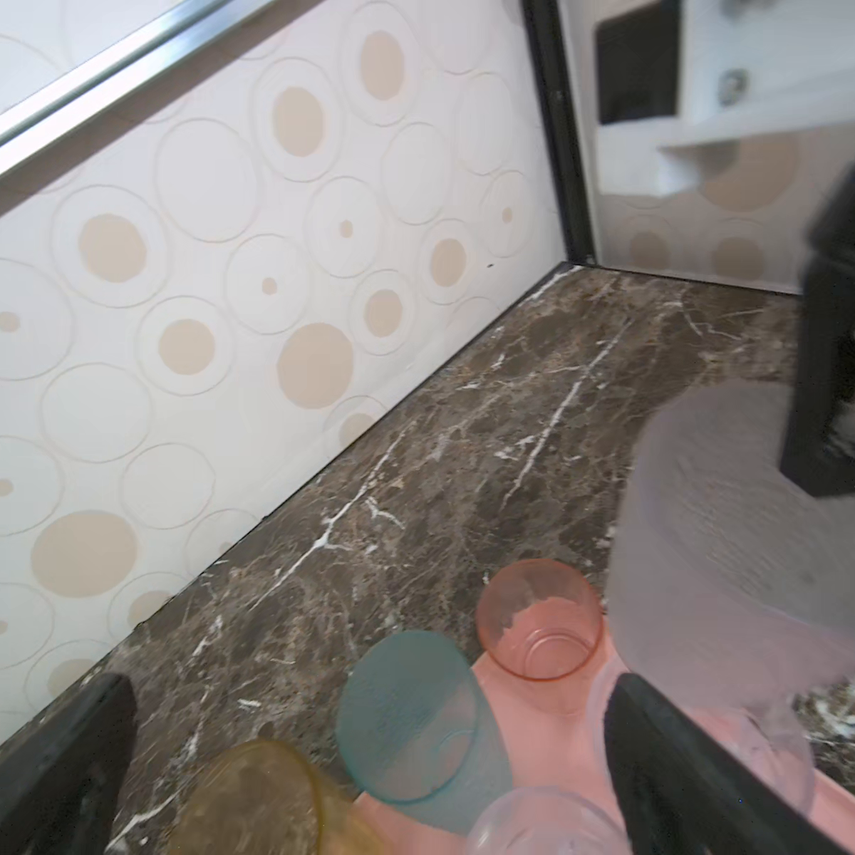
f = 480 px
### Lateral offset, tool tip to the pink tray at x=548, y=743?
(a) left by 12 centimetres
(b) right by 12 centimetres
b

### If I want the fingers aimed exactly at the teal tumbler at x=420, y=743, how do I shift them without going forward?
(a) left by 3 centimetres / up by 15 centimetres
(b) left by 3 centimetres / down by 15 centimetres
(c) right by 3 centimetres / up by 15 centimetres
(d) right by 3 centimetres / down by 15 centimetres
d

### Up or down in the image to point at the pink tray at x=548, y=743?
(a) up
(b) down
b

